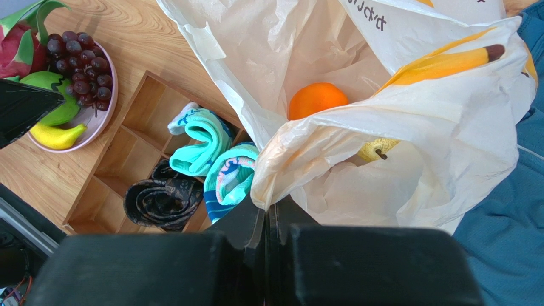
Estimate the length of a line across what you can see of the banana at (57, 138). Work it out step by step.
Actual size ≈ 3.6 cm
Opposite edges: (57, 150), (58, 127)
Size in pixels = √((58 - 57)² + (150 - 127)²) = 23 px
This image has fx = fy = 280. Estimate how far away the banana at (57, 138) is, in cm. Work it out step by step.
Depth = focal length × actual size / size in pixels = 280 × 3.6 / 23 = 43.8 cm
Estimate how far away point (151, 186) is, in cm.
34.6
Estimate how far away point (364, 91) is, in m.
0.340
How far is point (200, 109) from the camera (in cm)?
33.4
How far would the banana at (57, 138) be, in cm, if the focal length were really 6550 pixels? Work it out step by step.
Depth = focal length × actual size / size in pixels = 6550 × 3.6 / 23 = 1025.2 cm
